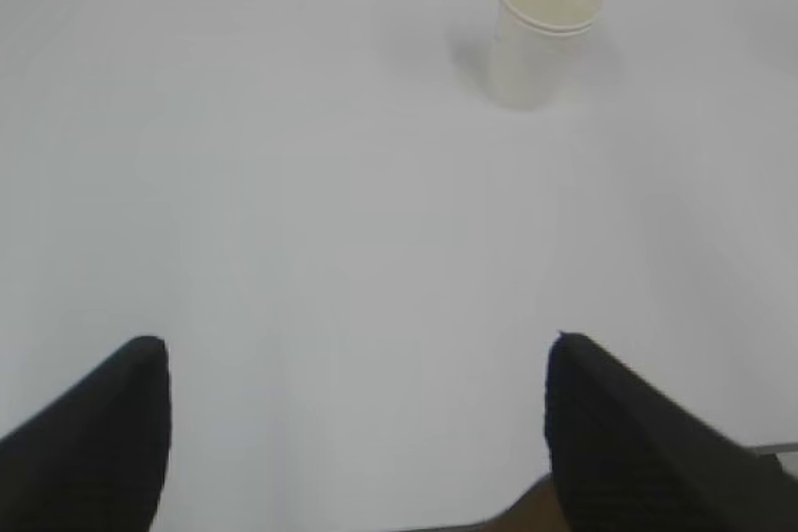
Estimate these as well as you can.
alignment offset from the gripper axis to the cup (centimeters; positive means right and up) ... [13.3, 2.8]
forward reach from the fingertips to the cup (centimeters) ... 40.0
